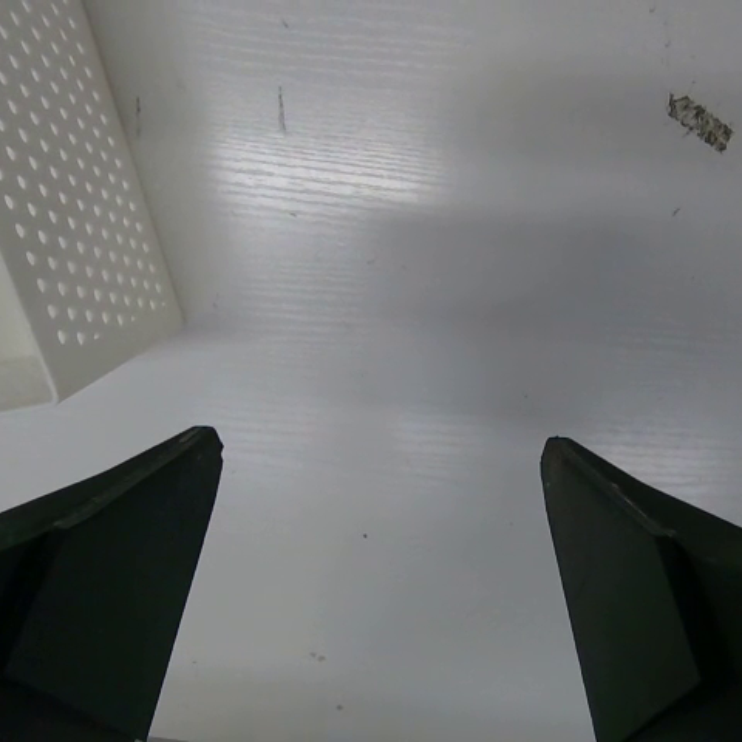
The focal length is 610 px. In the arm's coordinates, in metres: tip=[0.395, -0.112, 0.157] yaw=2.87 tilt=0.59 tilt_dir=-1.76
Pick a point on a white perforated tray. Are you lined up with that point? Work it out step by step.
White perforated tray: at (62, 201)
Where the gripper would land: (408, 325)
Offset right in the picture ≈ -0.123 m
Offset up in the picture ≈ 0.056 m
Picture right, in the arm's axes = (cos(yaw), sin(yaw)) = (cos(2.87), sin(2.87)) = (-0.963, 0.268)
Picture up, in the arm's axes = (-sin(yaw), cos(yaw)) = (-0.268, -0.963)
Move = offset right · picture right + offset up · picture up = -0.123 · (-0.963, 0.268) + 0.056 · (-0.268, -0.963) = (0.103, -0.087) m
Goal = tip + move = (0.395, -0.112) + (0.103, -0.087) = (0.498, -0.199) m
Length of the move = √(0.103² + (-0.087)²) = 0.135 m
Lined up (within 0.02 m)? 0.135 ≥ 0.02, so no
